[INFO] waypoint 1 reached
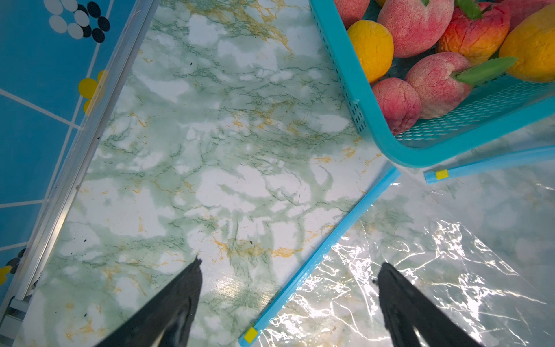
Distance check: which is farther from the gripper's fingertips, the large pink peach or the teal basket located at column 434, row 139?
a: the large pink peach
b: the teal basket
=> a
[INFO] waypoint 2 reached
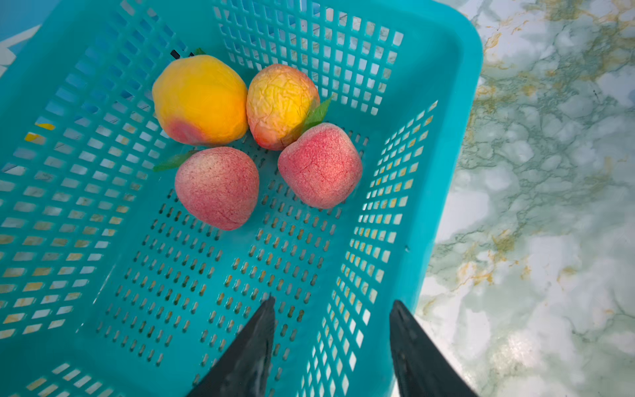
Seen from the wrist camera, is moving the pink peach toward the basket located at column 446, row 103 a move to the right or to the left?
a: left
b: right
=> b
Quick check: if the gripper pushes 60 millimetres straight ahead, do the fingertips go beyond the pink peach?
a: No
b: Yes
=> a
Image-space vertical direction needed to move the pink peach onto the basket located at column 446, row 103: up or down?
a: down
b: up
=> b
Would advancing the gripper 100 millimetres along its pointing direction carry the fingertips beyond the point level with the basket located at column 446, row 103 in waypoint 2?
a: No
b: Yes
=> b
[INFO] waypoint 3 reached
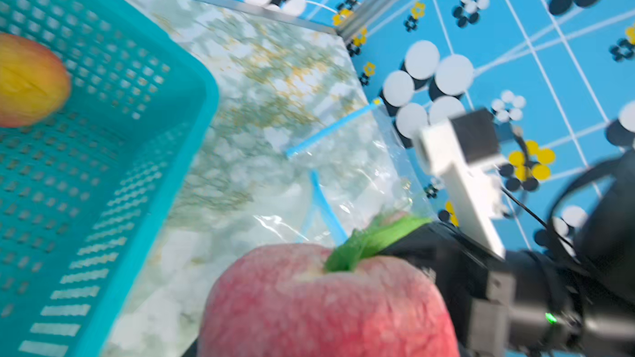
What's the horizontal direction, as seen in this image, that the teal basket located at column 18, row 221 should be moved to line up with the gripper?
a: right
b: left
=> a
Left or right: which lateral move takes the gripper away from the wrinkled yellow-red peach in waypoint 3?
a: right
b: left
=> a
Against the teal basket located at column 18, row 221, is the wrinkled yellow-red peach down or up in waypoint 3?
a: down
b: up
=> b
